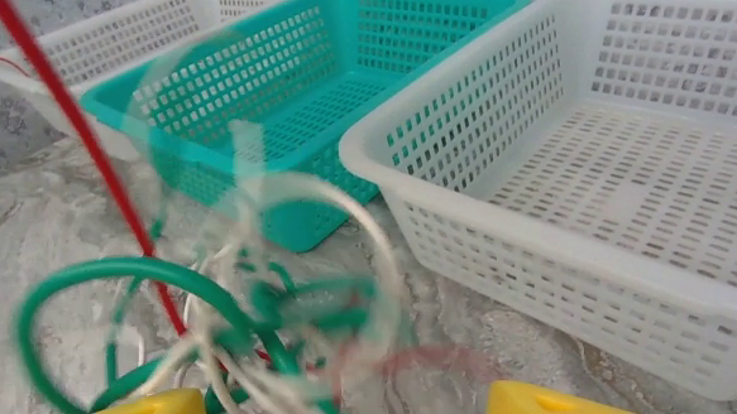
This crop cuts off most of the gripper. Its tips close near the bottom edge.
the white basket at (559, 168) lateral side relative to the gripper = Right
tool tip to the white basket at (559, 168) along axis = 31.6cm
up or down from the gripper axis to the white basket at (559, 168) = Down
